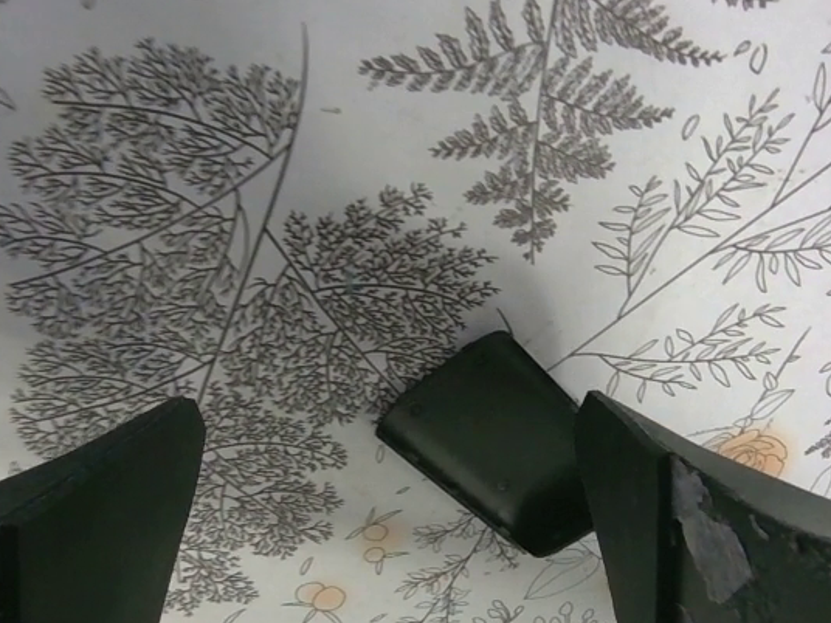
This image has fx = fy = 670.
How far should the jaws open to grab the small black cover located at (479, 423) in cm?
4.0
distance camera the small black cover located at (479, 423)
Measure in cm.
16.5
